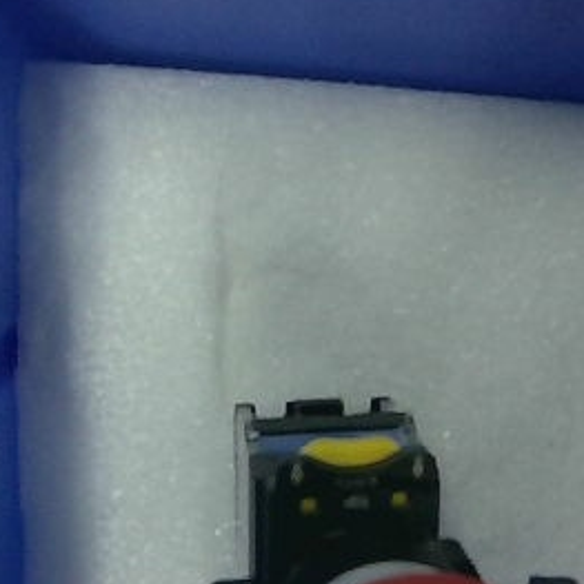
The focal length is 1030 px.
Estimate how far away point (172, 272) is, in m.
0.19
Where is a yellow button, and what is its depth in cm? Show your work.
Location: (365, 451)
Edges: (303, 454), (398, 450)
Size in the image = √((398 − 303)² + (454 − 450)²) = 95 px
Actual size ≈ 1.5 cm
Distance from the camera = focal length × actual size / size in the image = 1030 × 1.5 / 95 = 16.3 cm
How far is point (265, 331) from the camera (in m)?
0.19
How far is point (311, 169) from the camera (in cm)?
18.5
